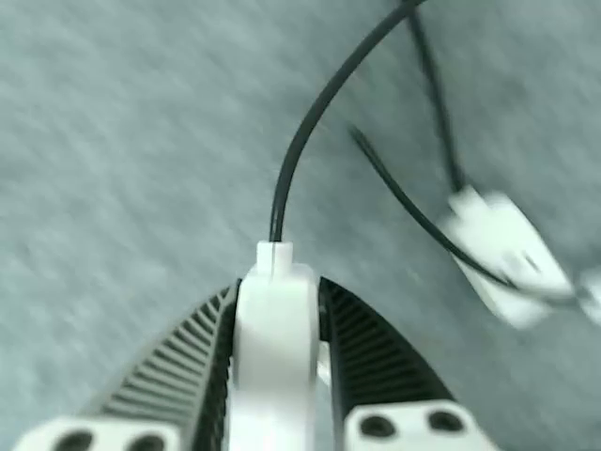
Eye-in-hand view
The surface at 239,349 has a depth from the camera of 10.5 cm.
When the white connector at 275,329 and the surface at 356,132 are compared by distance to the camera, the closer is the white connector at 275,329.
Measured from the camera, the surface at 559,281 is 17.5 cm away.
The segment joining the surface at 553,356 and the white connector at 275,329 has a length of 15.0 cm.
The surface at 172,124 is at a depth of 17.3 cm.
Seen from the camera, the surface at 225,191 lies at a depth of 17.6 cm.
